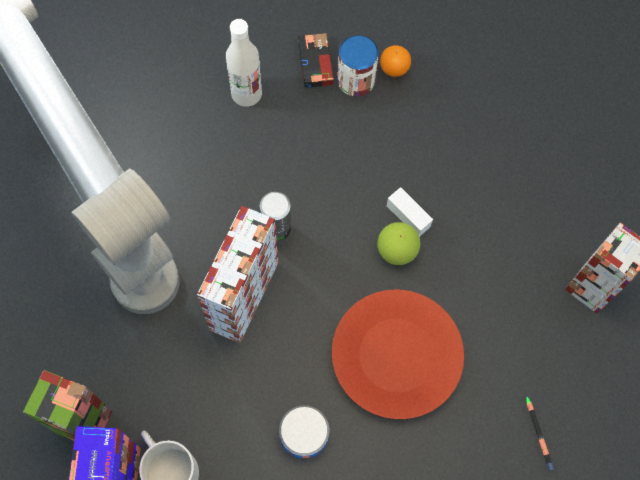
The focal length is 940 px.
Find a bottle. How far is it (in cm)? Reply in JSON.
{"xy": [243, 66], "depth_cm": 170.2}
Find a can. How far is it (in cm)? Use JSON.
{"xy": [304, 431], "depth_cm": 158.2}
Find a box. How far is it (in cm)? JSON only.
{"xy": [315, 60], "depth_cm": 185.0}
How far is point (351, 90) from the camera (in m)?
1.824
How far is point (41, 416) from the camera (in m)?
1.413
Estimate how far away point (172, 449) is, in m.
1.599
